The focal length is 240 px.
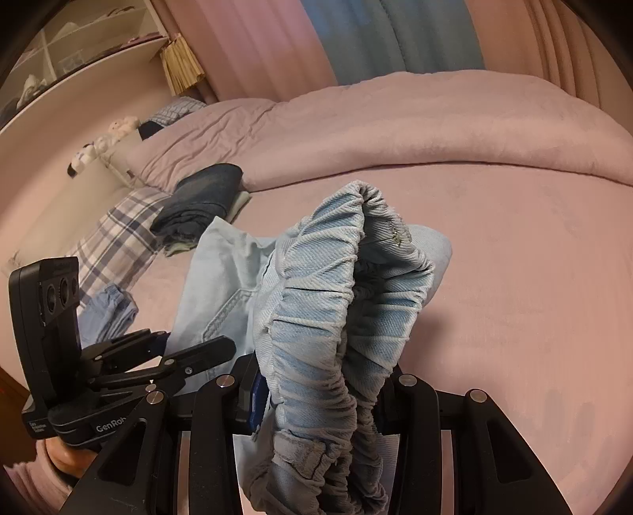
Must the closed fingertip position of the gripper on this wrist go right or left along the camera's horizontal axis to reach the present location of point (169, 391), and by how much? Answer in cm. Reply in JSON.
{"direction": "left", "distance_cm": 7.6}

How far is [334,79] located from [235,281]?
122.6cm

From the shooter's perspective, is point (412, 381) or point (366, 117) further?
point (366, 117)

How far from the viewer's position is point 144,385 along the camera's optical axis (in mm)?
94

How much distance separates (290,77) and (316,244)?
1363 millimetres

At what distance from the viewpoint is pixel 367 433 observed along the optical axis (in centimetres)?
7.5

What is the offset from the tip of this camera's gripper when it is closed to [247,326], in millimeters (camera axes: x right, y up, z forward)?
(-55, -11, 60)

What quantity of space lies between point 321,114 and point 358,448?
0.906m

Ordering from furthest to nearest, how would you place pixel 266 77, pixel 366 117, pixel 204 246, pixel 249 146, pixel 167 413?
pixel 266 77
pixel 249 146
pixel 366 117
pixel 204 246
pixel 167 413

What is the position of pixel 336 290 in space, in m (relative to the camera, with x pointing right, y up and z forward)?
(0.006, -0.006, 0.065)

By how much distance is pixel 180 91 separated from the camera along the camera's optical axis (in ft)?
3.504

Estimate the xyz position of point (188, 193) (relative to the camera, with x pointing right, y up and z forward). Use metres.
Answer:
(-0.310, 0.182, 0.526)

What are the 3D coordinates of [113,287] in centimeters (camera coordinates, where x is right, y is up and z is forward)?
(-49.9, -4.9, 45.5)

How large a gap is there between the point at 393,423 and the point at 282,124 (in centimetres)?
99.4

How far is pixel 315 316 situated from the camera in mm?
66

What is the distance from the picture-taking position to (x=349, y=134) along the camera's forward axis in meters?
0.456

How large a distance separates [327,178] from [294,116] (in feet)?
1.738

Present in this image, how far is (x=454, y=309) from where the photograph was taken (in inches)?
8.58

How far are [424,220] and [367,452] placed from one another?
312 mm

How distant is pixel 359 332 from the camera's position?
0.086m

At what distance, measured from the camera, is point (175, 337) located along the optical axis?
16.0 cm

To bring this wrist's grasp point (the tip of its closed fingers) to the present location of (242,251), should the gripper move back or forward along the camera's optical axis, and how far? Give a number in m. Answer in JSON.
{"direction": "forward", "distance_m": 0.072}

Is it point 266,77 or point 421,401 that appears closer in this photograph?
point 421,401

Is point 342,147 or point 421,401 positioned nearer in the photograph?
point 421,401

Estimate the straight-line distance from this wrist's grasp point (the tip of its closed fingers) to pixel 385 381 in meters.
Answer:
0.058

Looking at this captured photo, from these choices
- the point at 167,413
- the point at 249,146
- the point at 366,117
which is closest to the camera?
the point at 167,413

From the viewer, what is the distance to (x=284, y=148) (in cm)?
55.1
